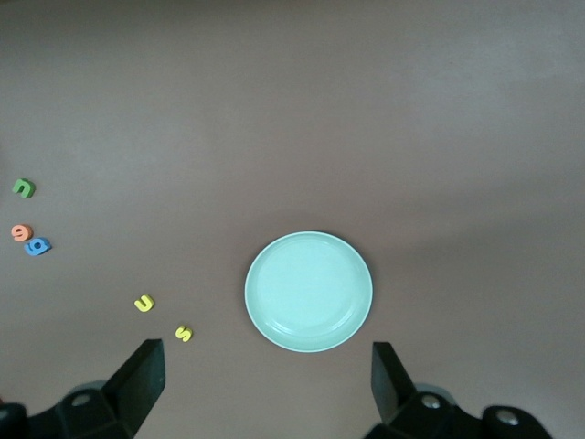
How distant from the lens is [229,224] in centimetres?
55.3

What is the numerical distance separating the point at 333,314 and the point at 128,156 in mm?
403

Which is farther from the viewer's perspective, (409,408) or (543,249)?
(543,249)

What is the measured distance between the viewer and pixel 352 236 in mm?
556

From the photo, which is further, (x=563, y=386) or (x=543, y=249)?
(x=563, y=386)

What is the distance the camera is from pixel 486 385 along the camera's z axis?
59.9 cm

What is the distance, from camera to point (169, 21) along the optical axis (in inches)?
19.76

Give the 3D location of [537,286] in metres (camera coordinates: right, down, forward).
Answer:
(0.395, 0.107, 0.569)

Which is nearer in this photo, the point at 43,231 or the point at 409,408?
the point at 409,408

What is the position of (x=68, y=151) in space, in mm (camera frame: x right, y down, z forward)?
(-345, -106, 534)

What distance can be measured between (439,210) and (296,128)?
0.833ft

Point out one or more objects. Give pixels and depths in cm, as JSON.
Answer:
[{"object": "green plate", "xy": [310, 291], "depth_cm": 56.9}]

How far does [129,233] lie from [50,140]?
181mm

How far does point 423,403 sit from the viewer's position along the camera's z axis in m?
0.103

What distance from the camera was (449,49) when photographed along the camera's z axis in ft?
1.669

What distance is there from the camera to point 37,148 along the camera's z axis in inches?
20.98

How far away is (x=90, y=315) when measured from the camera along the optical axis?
580mm

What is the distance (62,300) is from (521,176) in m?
0.757
